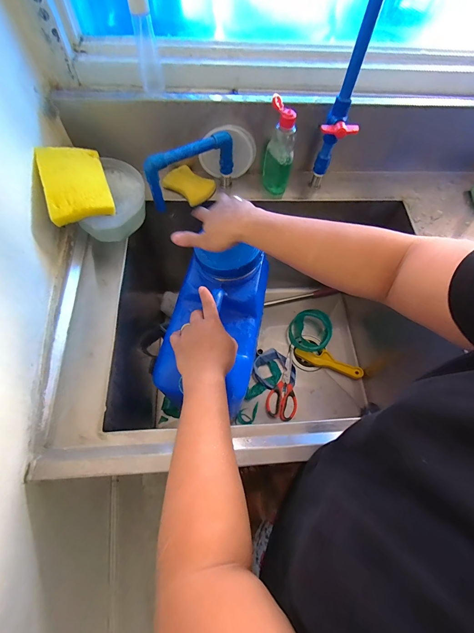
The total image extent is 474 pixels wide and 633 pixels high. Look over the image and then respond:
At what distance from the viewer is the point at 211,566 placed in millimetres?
217

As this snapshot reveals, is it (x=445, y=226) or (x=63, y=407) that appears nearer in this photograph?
(x=63, y=407)

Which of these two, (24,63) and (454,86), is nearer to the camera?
(24,63)

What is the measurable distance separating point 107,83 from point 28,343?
52.1cm

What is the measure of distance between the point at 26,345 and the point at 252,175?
0.559 m

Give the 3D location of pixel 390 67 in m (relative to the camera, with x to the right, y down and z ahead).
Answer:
(0.312, -0.506, 0.588)

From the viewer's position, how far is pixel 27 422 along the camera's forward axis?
0.390 meters

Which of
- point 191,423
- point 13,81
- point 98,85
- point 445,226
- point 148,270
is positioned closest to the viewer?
point 191,423

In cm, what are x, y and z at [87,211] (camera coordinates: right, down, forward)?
(-24.2, -17.0, 46.8)

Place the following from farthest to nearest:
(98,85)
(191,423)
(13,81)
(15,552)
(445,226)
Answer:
1. (445,226)
2. (98,85)
3. (13,81)
4. (15,552)
5. (191,423)

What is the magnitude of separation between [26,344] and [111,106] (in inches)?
17.52

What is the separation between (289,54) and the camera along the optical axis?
572 mm

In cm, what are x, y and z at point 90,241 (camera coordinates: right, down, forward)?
(-28.6, -14.7, 56.5)

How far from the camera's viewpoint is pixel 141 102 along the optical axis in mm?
525

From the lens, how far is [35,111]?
50.5 cm

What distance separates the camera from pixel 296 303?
95.5cm

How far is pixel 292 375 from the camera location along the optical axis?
851mm

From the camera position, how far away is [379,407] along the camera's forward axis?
813 mm

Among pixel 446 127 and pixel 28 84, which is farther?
pixel 446 127

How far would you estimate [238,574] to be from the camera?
0.208 m

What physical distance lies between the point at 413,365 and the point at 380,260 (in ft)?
2.067

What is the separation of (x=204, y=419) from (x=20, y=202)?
42.9cm

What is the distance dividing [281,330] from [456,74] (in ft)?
2.338
